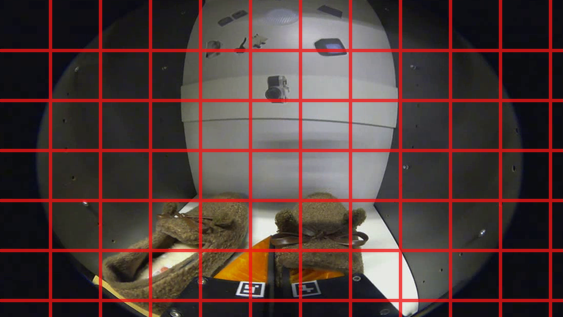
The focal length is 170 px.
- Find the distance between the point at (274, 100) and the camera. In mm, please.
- around 216 mm
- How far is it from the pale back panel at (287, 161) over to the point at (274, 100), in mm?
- around 100 mm
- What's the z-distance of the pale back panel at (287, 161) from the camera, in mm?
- around 242 mm
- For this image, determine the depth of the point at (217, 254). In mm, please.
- around 112 mm
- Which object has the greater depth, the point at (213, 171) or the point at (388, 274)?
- the point at (213, 171)
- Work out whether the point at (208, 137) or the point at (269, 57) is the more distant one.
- the point at (208, 137)
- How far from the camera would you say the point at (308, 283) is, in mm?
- around 59 mm
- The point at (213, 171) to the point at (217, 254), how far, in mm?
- around 176 mm
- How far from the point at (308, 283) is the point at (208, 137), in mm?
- around 247 mm
